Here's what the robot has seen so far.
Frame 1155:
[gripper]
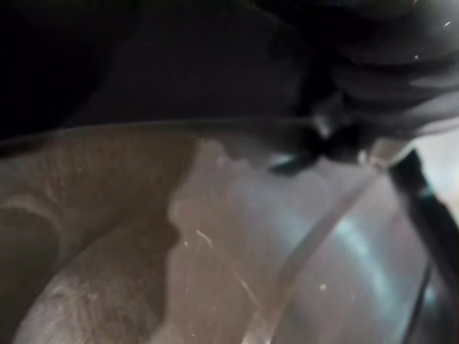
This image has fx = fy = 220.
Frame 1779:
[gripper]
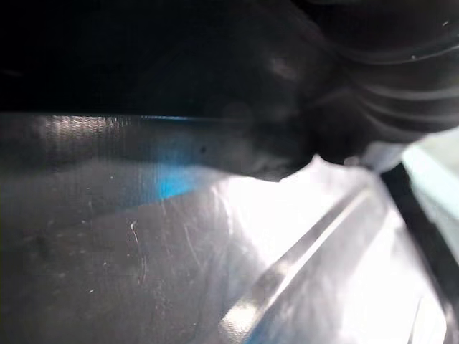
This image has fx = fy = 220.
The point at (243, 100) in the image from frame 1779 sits 7.1cm from the camera.
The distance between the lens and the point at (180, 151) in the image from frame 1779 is 6.6cm.
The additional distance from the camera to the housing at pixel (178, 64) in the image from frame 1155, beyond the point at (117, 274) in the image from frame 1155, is 7.8cm.
